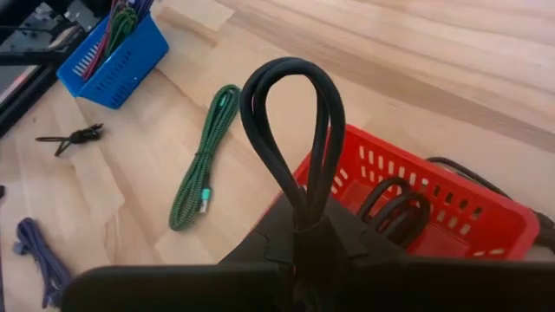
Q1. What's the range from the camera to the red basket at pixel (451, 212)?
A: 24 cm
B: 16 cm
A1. B: 16 cm

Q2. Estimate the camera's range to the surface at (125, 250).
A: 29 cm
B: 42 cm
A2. A: 29 cm

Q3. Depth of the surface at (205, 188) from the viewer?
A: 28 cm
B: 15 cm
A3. A: 28 cm

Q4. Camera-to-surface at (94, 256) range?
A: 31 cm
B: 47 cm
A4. A: 31 cm

